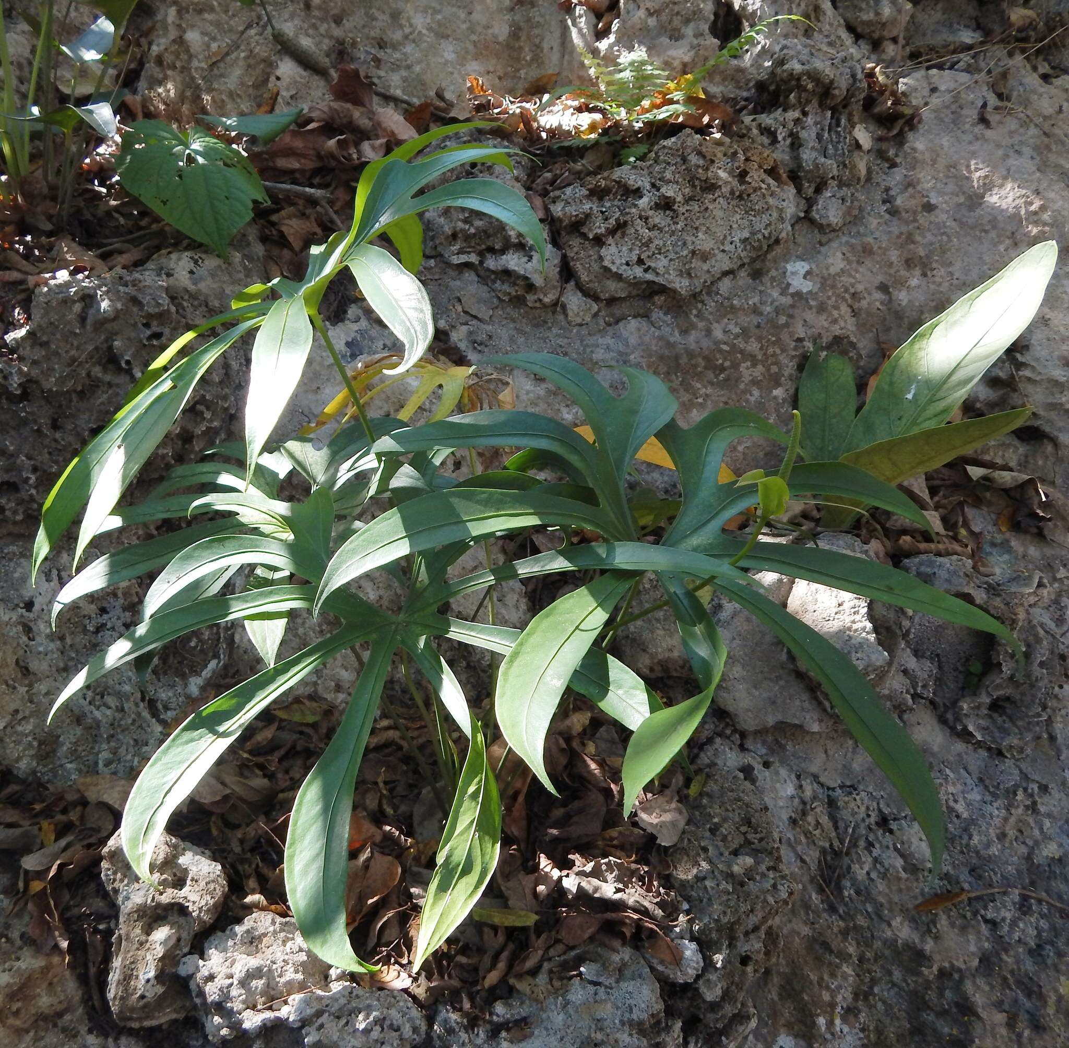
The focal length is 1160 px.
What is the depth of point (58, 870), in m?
0.820
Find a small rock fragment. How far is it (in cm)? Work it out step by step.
Position in the image: (158, 927)
Edge pixels: (137, 1025), (175, 837)
Span in the image = sqrt((175 - 137)**2 + (1025 - 837)**2) = 192 px
True span ~ 12.8 cm
Depth = focal length * true span / span in the image = 1160 * 12.8 / 192 = 77.3 cm
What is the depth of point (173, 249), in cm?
100.9
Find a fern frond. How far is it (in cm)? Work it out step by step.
Position in the image: (744, 43)
Edge pixels: (691, 75), (799, 15)
Span in the image = sqrt((799 - 691)**2 + (75 - 15)**2) = 124 px
True span ~ 11.8 cm
Depth = focal length * true span / span in the image = 1160 * 11.8 / 124 = 110.4 cm
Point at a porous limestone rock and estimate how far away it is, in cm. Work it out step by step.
Position in the image: (674, 218)
Edge pixels: (562, 248), (791, 188)
Span in the image = sqrt((791 - 562)**2 + (248 - 188)**2) = 237 px
True span ~ 22.3 cm
Depth = focal length * true span / span in the image = 1160 * 22.3 / 237 = 109.1 cm
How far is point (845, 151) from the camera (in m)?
1.147
